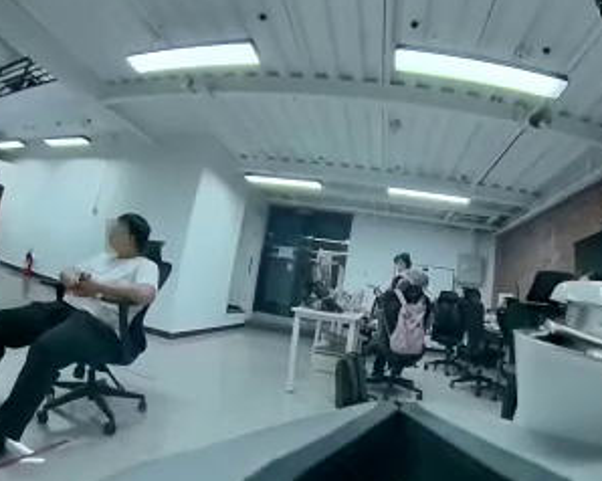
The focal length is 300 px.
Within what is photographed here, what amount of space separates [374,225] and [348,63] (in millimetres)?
2863

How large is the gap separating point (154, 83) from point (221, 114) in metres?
0.87

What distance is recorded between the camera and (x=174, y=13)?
7.445 feet

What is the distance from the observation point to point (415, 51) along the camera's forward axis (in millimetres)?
1672

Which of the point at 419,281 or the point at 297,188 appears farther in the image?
the point at 297,188

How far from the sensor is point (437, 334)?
3862mm

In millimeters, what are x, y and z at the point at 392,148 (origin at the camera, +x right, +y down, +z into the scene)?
(1132, -1201, 3728)

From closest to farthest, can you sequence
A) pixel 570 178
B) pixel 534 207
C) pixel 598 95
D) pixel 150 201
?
pixel 598 95
pixel 570 178
pixel 534 207
pixel 150 201

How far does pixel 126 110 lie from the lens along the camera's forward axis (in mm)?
3940

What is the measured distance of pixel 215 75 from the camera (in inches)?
118.52

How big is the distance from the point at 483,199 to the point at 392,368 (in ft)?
9.63

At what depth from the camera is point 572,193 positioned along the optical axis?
2.65 m

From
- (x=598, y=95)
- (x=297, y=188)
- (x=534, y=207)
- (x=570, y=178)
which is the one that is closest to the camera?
(x=598, y=95)

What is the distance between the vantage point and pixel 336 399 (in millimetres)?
2289

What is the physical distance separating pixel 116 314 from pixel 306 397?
1.61 m

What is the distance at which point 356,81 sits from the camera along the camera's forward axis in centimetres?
261.3

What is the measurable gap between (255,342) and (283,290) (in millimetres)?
989

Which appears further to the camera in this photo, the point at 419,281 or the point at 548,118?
the point at 419,281

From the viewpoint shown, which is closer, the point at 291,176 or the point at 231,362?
the point at 231,362

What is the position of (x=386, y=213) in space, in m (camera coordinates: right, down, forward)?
(1.378, -0.456, 4.854)

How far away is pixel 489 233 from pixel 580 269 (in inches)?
103.00

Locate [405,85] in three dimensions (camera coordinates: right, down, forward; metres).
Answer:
(0.866, -1.416, 2.490)

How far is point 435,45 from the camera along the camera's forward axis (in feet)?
6.40
